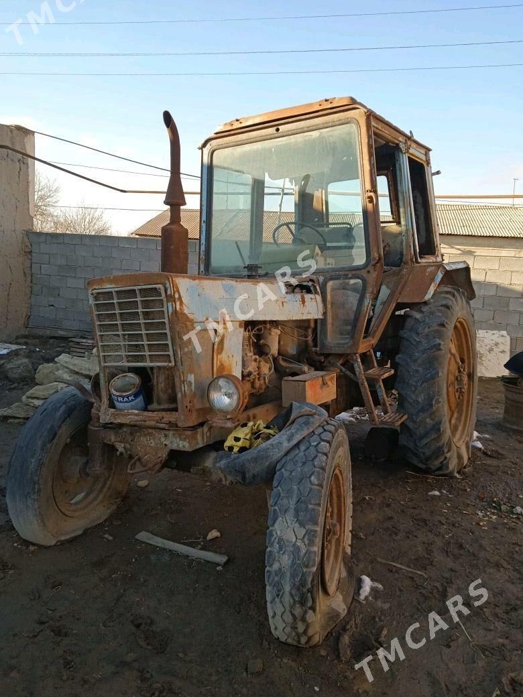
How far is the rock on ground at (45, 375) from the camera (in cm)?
662.1
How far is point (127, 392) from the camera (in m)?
2.709
